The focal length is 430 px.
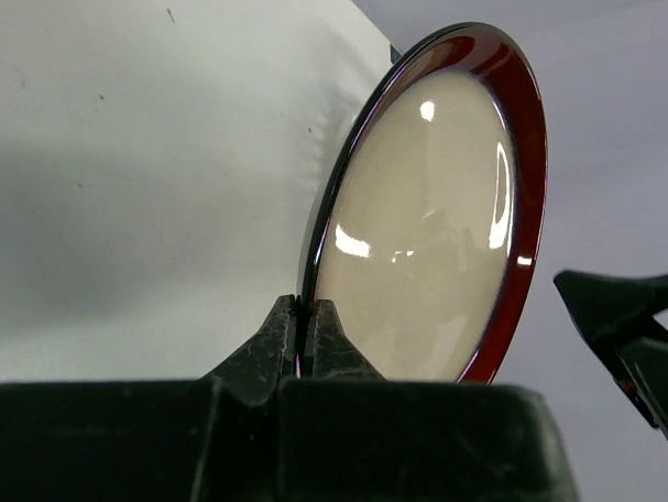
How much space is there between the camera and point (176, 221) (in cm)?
33.6

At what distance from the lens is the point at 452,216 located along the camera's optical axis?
0.728ft

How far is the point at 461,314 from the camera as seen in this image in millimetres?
249

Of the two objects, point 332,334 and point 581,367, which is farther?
point 581,367

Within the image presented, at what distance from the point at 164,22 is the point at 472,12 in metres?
0.594

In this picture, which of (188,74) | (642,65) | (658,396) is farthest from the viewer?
(642,65)

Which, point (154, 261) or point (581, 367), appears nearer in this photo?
point (154, 261)

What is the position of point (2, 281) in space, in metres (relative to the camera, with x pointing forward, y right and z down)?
(0.230, -0.182, 0.017)

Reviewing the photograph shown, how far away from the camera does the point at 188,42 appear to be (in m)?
0.357

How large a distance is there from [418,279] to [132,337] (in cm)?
20.8

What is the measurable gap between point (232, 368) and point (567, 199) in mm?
831

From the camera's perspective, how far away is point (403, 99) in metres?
0.173

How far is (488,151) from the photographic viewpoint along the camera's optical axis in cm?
23.2

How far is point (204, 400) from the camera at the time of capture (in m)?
0.039

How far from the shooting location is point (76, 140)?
271 mm

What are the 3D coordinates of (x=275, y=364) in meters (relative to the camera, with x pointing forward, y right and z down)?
(0.087, -0.012, 0.023)

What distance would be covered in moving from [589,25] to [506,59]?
73.4 cm

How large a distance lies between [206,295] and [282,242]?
11.9cm

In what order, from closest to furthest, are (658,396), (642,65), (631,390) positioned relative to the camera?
(658,396) < (631,390) < (642,65)

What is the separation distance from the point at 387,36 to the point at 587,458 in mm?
846

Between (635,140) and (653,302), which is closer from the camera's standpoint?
(653,302)

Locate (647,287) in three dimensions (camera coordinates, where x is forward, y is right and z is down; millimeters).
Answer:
(315, 228, 27)

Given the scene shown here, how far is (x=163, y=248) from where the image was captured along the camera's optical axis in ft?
1.065
